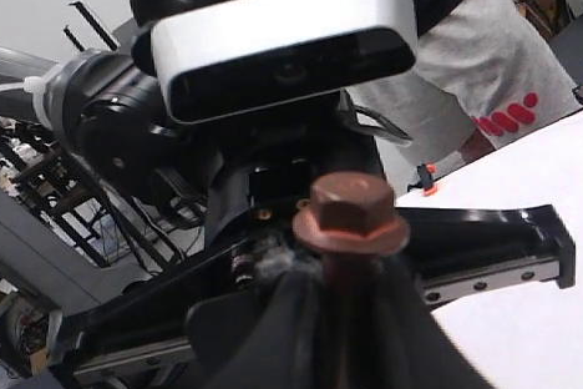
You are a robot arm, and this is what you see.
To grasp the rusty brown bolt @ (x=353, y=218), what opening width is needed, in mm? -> 17mm
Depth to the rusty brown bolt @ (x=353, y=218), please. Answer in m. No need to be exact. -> 0.10m
